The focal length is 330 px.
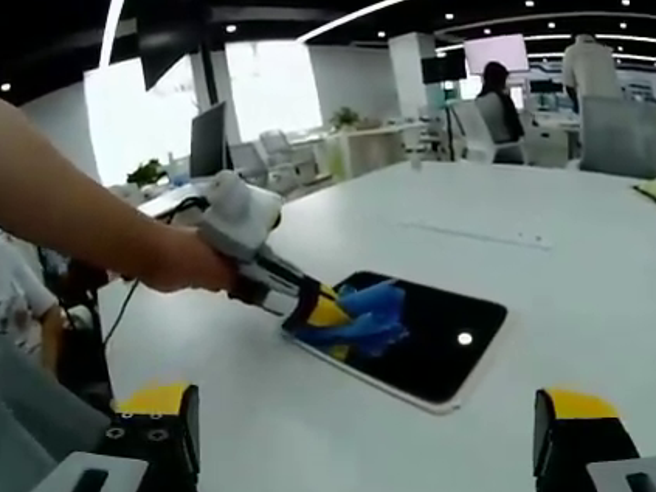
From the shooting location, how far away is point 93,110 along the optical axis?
3.263m

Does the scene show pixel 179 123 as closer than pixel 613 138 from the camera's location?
No

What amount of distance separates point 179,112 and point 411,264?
4617 mm

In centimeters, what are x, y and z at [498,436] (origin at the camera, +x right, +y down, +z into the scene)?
(12.5, 14.4, 19.0)

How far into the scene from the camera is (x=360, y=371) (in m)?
0.292

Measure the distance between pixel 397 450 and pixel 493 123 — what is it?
7.539 feet

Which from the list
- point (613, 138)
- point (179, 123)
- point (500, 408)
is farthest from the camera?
point (179, 123)

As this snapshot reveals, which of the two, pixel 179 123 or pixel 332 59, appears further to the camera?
pixel 332 59

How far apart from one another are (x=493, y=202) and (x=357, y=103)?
588.9 centimetres

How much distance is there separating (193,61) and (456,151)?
4.064m

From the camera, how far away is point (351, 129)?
4419mm

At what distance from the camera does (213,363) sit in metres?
0.346

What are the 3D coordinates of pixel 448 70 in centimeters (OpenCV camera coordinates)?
(146.7, -218.5, 343.4)

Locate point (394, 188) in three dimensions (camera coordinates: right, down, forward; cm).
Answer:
(19.0, -16.5, 91.2)

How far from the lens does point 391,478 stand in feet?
0.607

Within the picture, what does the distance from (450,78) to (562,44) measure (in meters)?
3.570

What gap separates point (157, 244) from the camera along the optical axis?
10.70 inches

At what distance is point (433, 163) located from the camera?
1165 mm

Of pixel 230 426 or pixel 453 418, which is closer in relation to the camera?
pixel 453 418

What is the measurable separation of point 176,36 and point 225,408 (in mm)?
1022

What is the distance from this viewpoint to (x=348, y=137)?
412.5 cm

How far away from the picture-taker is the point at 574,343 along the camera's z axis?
245 mm

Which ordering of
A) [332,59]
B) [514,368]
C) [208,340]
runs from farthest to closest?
[332,59] → [208,340] → [514,368]
